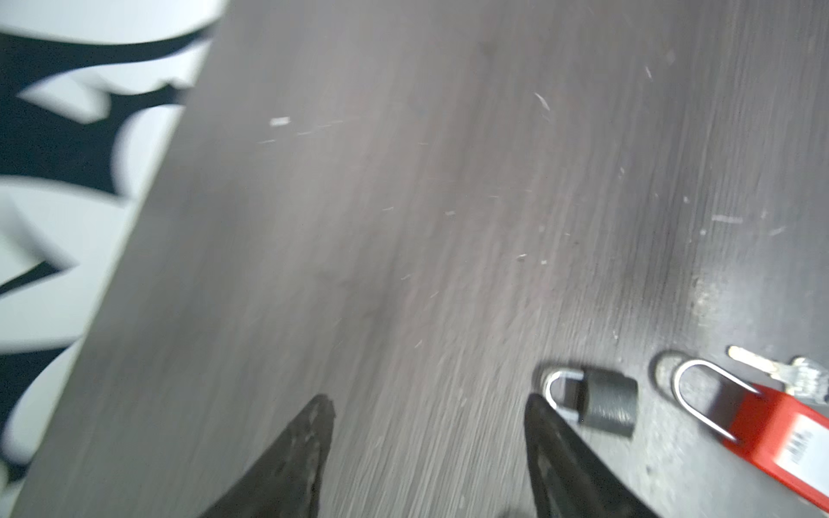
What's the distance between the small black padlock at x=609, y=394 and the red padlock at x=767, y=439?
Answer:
6.9 centimeters or so.
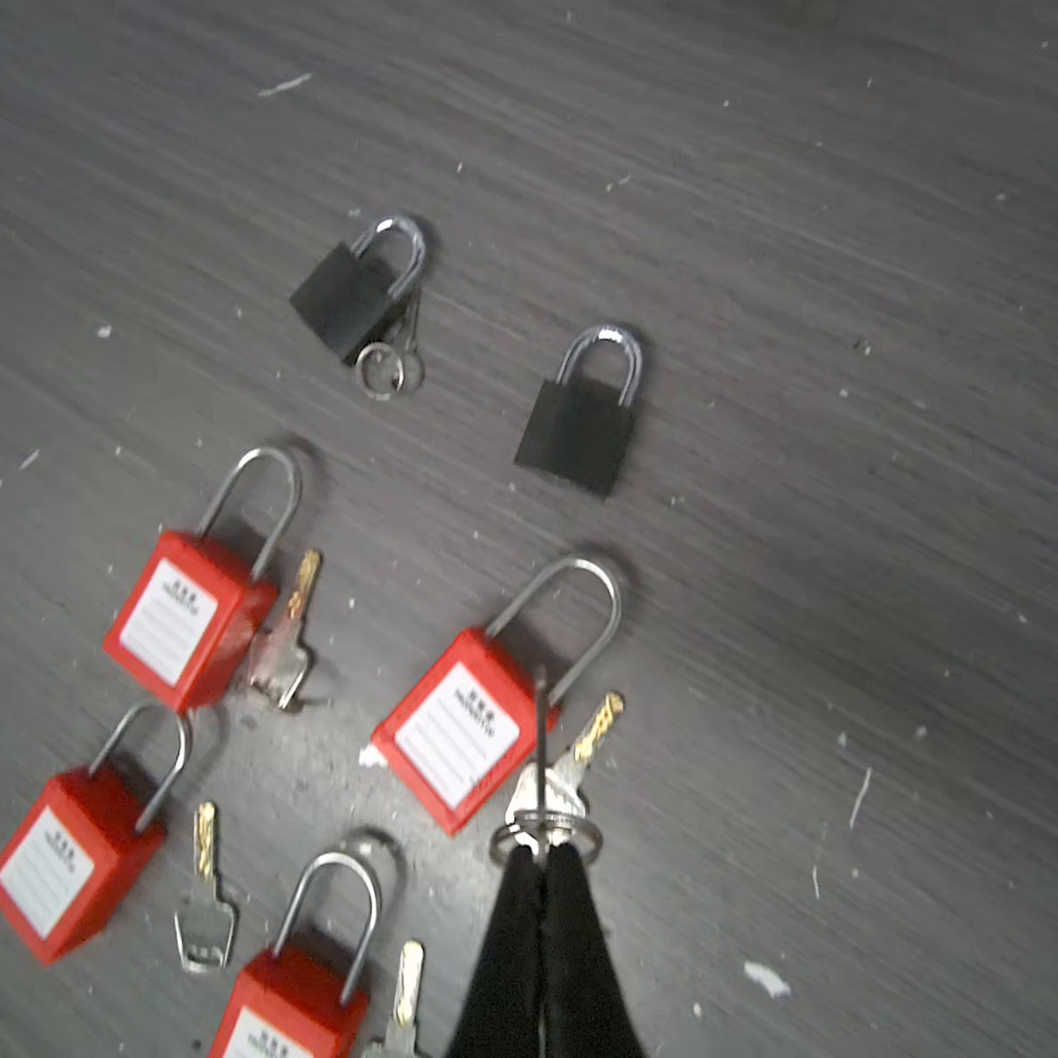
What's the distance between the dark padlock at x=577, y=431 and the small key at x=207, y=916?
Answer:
20.4 centimeters or so.
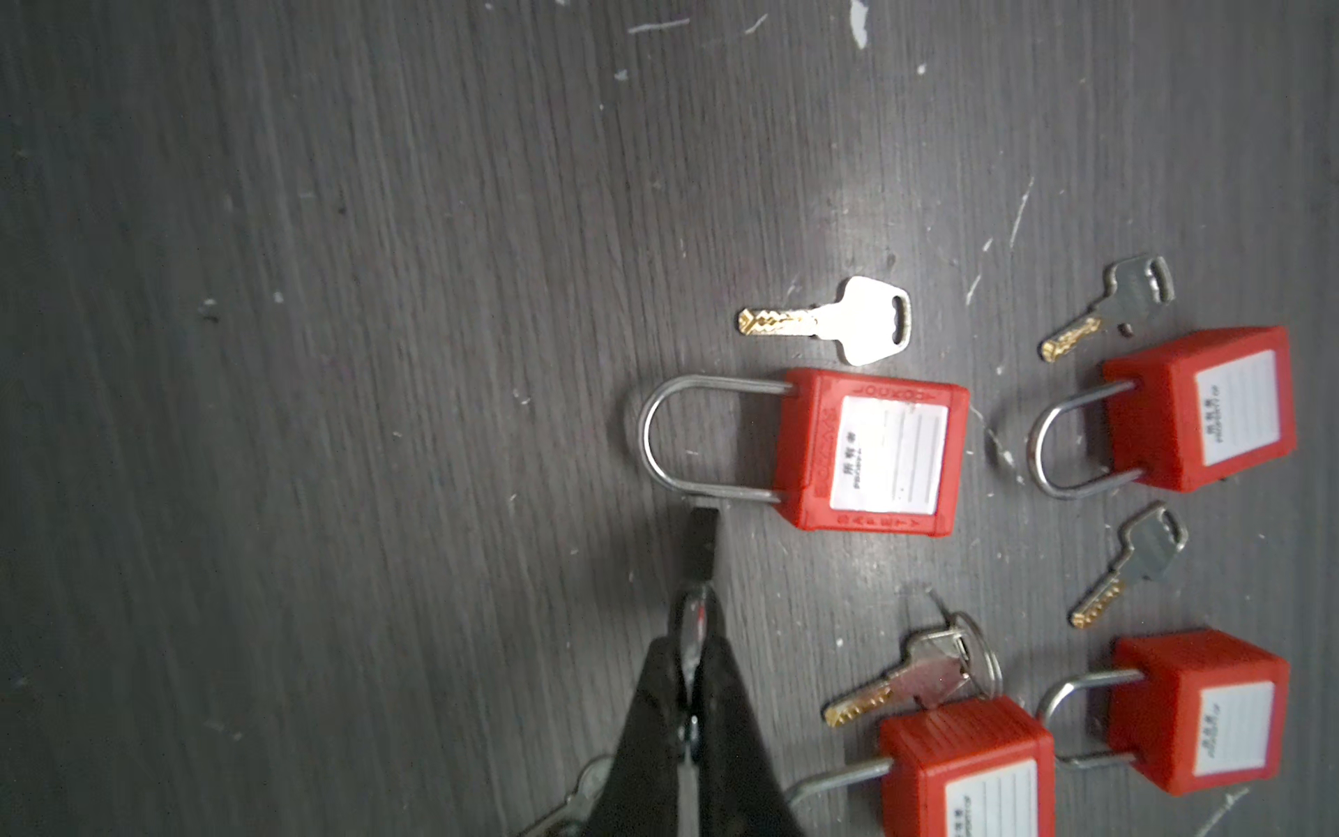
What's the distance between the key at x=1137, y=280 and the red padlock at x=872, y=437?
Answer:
11.6 centimeters or so.
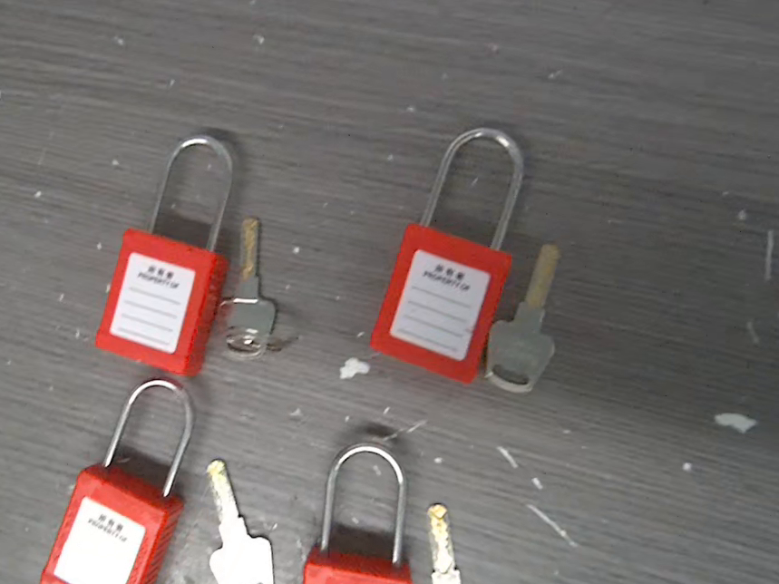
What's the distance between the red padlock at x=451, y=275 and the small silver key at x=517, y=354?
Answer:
4.1 centimeters or so.
